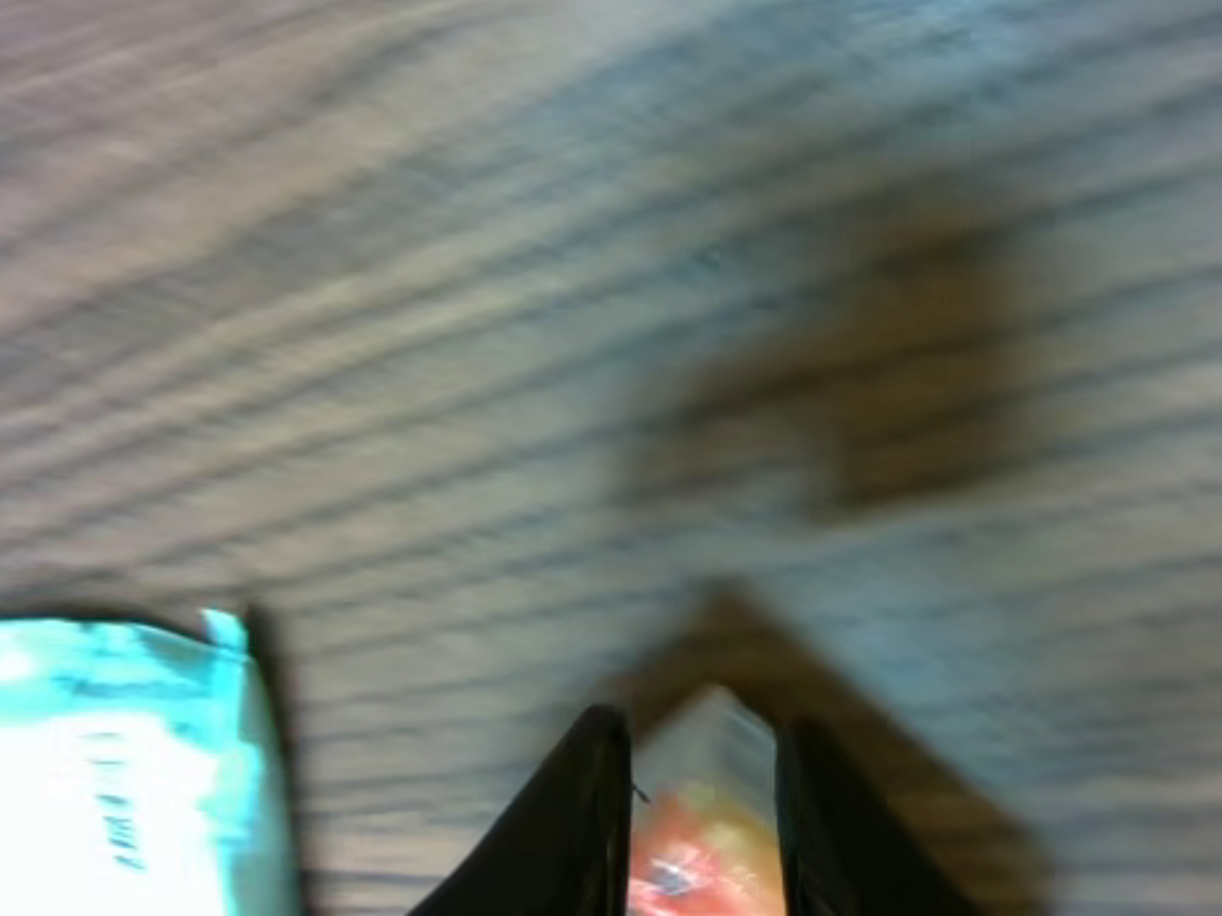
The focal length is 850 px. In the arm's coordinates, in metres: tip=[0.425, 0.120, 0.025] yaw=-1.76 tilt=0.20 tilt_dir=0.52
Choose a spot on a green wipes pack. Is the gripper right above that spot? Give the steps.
Green wipes pack: pixel (82, 773)
Spot straight below the gripper: (739, 620)
Gap right in the picture ≈ -0.100 m
Gap up in the picture ≈ -0.026 m
Picture right, in the arm's axes = (cos(yaw), sin(yaw)) = (cos(-1.76), sin(-1.76)) = (-0.188, -0.982)
Picture up, in the arm's axes = (-sin(yaw), cos(yaw)) = (0.982, -0.188)
Move = gap right * picture right + gap up * picture up = -0.100 * (-0.188, -0.982) + (-0.026) * (0.982, -0.188) = (-0.007, 0.103) m
Goal = tip + move = (0.425, 0.120) + (-0.007, 0.103) = (0.418, 0.223) m
Distance to move = sqrt((-0.007)^2 + 0.103^2) = 0.103 m
Lined up (within 0.02 m)? 0.103 >= 0.02, so no
